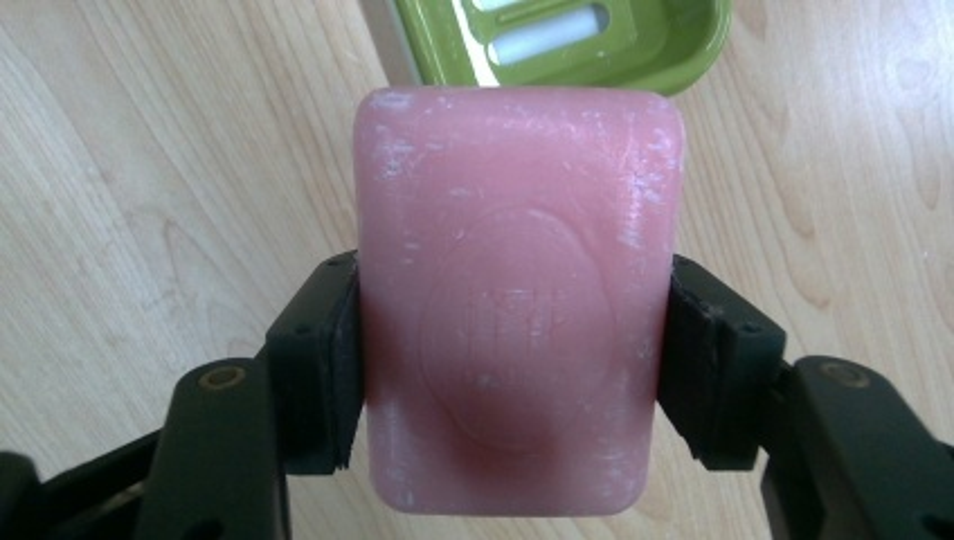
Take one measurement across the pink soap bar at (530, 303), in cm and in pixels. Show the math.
Physical size ≈ 4.5 cm
Edge pixels: (361, 300), (665, 306)
Size in pixels = √((665 - 361)² + (306 - 300)²) = 304 px
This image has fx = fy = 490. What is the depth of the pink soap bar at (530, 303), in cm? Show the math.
Depth = focal length × physical size / size in pixels = 490 × 4.5 / 304 = 7.3 cm
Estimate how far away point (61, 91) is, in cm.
15.1
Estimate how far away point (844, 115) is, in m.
0.188
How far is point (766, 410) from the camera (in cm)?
6.9
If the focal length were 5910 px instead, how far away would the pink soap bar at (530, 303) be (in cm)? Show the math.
Depth = focal length × physical size / size in pixels = 5910 × 4.5 / 304 = 87.5 cm
